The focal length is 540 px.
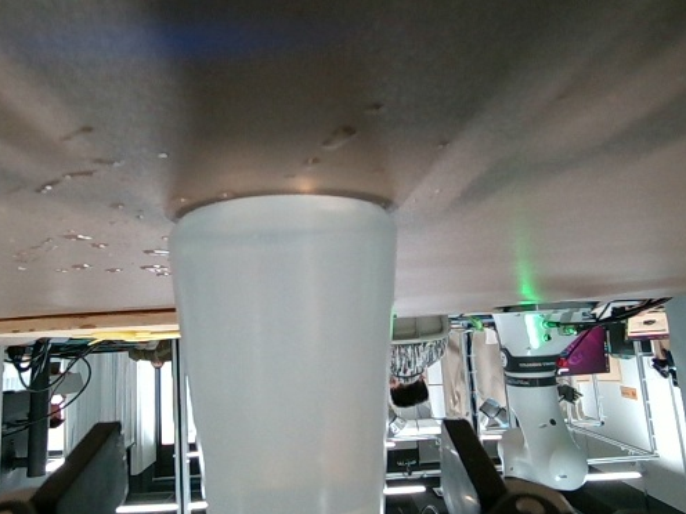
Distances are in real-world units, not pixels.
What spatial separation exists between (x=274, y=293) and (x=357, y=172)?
0.040 meters

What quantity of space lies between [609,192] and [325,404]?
0.108m

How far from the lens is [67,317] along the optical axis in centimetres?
54.6

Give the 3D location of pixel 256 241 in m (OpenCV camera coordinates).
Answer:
(-0.023, -0.004, 0.143)

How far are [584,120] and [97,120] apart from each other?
90 mm

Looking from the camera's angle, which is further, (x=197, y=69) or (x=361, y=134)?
(x=361, y=134)

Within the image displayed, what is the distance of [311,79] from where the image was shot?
7.9 centimetres

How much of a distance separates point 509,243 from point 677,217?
0.228 ft

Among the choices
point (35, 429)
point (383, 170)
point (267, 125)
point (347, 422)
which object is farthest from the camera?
point (35, 429)

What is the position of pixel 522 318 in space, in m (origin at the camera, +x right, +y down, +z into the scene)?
(0.413, 0.141, 1.261)

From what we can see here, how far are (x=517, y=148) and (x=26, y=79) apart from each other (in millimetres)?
96

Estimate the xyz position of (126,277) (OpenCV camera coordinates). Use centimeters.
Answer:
(-11.9, 1.1, 28.8)

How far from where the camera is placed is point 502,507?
108 mm

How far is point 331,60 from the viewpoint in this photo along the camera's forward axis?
2.92 inches

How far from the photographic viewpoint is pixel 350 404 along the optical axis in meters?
0.149

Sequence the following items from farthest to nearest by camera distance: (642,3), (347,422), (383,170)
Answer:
(347,422) → (383,170) → (642,3)

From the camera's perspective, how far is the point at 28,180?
11.4cm

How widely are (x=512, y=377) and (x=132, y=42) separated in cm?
133.2

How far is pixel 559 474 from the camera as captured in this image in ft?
3.825

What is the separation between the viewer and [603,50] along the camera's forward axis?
0.077 meters

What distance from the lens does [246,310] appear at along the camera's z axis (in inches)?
5.65

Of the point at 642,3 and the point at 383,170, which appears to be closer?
the point at 642,3
